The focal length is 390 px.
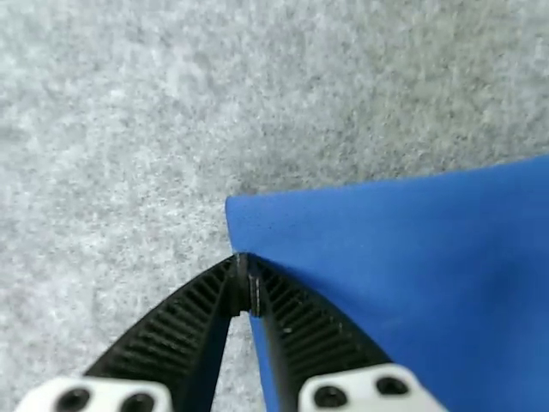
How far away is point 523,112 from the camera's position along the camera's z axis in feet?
0.419

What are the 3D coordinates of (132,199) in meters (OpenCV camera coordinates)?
(-0.045, -0.001, 0.134)

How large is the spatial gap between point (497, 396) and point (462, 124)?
0.088 meters

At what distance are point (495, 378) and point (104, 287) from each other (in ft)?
0.439

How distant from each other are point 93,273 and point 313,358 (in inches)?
3.58

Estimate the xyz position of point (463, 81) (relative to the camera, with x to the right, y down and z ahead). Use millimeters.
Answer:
(64, -39, 127)

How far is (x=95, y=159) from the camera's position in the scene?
132 mm

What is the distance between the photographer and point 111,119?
0.130 metres

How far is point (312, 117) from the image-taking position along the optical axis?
0.127 m

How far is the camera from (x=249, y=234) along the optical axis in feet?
0.400

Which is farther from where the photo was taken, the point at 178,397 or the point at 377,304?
the point at 377,304

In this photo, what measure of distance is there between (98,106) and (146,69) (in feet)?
0.066

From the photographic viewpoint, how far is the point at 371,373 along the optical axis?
0.076 m

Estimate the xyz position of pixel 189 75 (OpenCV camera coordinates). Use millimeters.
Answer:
(-24, -41, 126)

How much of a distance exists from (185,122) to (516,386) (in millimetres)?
136

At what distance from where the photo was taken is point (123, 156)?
132 millimetres

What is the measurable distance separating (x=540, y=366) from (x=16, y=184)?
0.597 ft

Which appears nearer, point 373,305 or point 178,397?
point 178,397

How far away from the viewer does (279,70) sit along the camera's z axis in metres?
0.125

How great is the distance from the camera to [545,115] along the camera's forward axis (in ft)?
0.419
